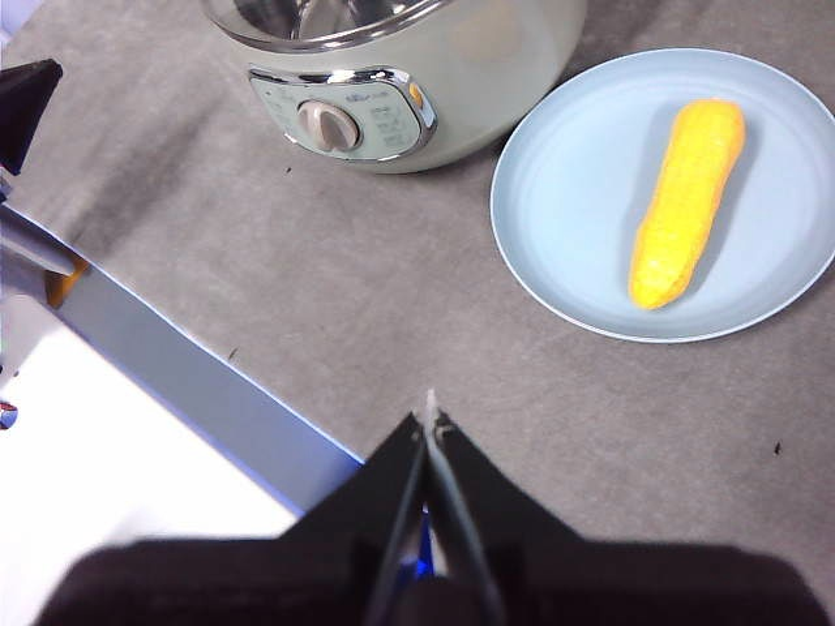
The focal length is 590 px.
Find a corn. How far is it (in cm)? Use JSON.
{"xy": [685, 201], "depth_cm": 32.6}
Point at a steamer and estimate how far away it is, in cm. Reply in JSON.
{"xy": [393, 78], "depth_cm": 33.1}
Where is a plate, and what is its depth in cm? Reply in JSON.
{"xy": [574, 171], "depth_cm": 39.3}
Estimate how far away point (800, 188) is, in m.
0.341
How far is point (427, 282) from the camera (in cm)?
40.1
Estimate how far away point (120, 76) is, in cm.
60.0
